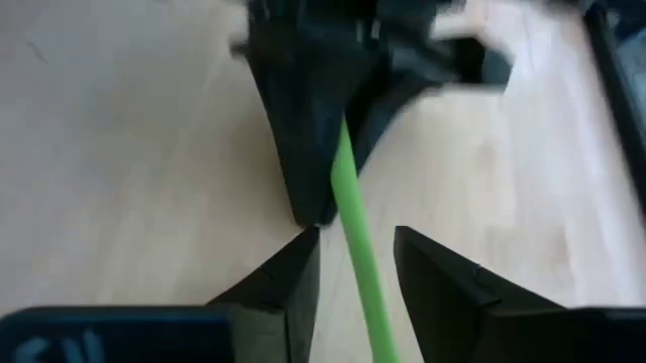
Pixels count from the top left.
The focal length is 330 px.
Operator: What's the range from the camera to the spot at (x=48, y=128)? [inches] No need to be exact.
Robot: 5 in.
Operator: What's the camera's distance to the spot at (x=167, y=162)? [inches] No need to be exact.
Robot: 5 in.
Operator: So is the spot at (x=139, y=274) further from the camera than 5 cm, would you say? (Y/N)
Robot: Y.
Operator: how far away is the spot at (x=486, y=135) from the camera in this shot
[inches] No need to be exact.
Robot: 9 in.
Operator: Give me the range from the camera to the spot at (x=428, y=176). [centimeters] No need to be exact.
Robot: 19 cm.
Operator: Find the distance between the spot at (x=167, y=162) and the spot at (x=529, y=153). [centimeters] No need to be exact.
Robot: 25 cm.
